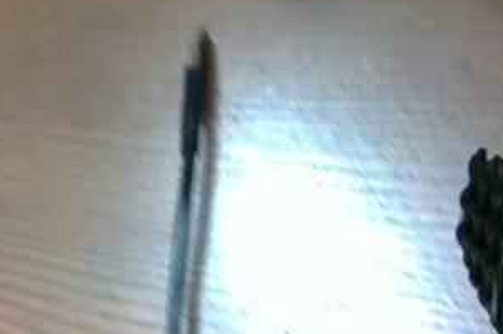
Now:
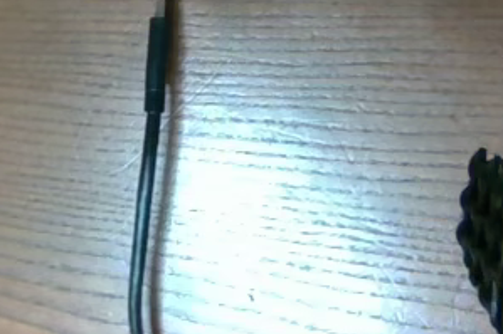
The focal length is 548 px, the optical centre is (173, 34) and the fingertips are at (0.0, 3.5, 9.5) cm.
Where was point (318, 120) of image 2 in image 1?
[350, 163]
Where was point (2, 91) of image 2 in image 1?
[49, 129]
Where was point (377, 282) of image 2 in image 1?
[412, 325]
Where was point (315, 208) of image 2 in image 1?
[348, 249]
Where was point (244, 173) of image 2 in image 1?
[279, 211]
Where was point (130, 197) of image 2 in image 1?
[169, 232]
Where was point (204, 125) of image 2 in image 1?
[239, 165]
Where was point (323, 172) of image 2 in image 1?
[356, 214]
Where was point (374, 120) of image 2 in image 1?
[405, 164]
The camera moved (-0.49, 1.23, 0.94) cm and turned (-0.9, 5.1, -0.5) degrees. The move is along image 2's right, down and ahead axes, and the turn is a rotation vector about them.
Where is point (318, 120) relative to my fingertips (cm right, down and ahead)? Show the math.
Match in image 1: (350, 163)
Lens distortion: small
With the camera's turn undone = (350, 163) rotated by (0.9, -5.1, 0.5) degrees = (296, 152)
Parallax in y = 152 - 120 = 32 px
Pixels from centre = 152 - 34 = 118 px
Depth = (focal length * move down - pixels from centre * move ahead) / parallax = (548 * 1.23 - 118 * 0.94) / 32 = (674.04 - 110.92) / 32 = 563.12 / 32 = 17.6 cm
Right of the camera = (x - centre x) * depth / focal length = (318 - 173) * 17.6 / 548 = 4.7 cm
Down from the camera = (y - centre y) * depth / focal length = (120 - 34) * 17.6 / 548 = 2.8 cm
From the fingertips = (right, down, depth) - fingertips = (4.7, 2.8, 17.6) - (0.0, 3.5, 9.5) = (4.7, -0.7, 8.1) cm
Between the fingers? no
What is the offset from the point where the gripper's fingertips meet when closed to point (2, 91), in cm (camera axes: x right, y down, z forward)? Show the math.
Match in image 1: (49, 129)
Lens distortion: small
With the camera's turn undone = (49, 129) rotated by (0.9, -5.1, 0.5) degrees = (-4, 121)
Parallax in y = 121 - 91 = 30 px
Pixels from centre = 121 - 34 = 87 px
Depth = (focal length * move down - pixels from centre * move ahead) / parallax = (548 * 1.23 - 87 * 0.94) / 30 = (674.04 - 81.78) / 30 = 592.26 / 30 = 19.7 cm
Right of the camera = (x - centre x) * depth / focal length = (2 - 173) * 19.7 / 548 = -6.1 cm
Down from the camera = (y - centre y) * depth / focal length = (91 - 34) * 19.7 / 548 = 2.0 cm
From the fingertips = (right, down, depth) - fingertips = (-6.1, 2.0, 19.7) - (0.0, 3.5, 9.5) = (-6.1, -1.5, 10.2) cm
Between the fingers? no
